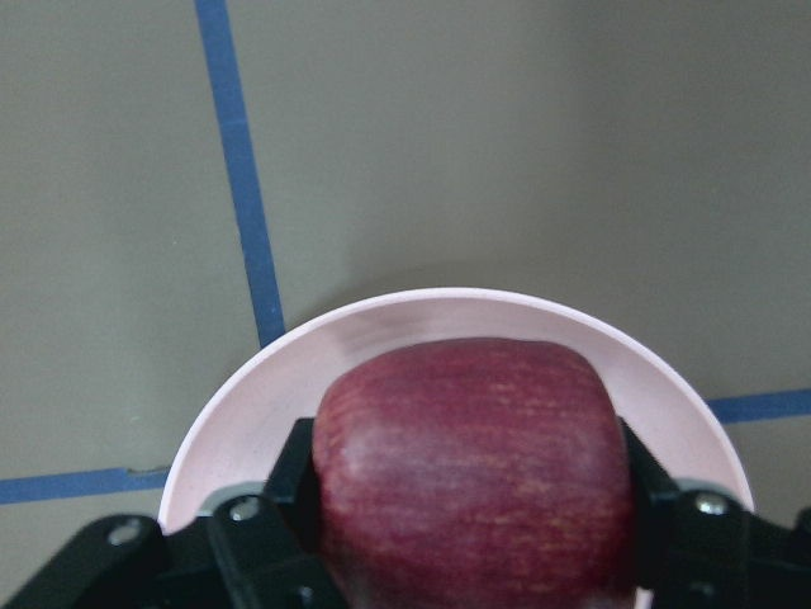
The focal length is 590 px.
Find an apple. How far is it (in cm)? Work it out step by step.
Position in the image: (472, 459)
Edges: (317, 473), (629, 473)
Apparent size = 629 − 317 = 312 px
Physical size ≈ 6.4 cm
Distance from the camera = focal length × physical size ÷ apparent size = 590 × 6.4 ÷ 312 = 12.1 cm
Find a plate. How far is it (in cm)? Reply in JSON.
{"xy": [232, 444], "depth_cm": 20.0}
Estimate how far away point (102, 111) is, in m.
0.198
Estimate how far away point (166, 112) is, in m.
0.197
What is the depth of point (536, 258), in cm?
20.3
